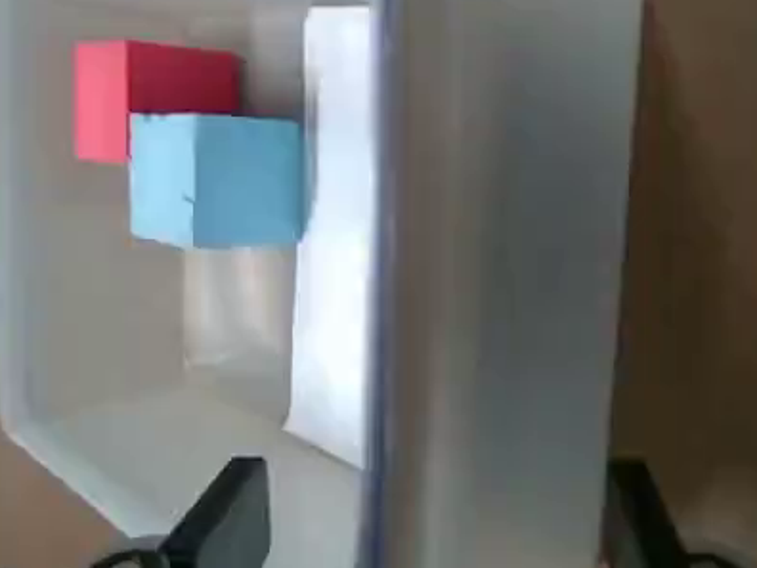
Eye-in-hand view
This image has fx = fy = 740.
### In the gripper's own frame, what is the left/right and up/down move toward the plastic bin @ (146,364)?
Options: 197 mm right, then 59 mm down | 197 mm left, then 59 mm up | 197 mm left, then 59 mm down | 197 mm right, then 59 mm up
197 mm left, then 59 mm down

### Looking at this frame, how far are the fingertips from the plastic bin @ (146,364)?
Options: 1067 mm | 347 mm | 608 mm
347 mm

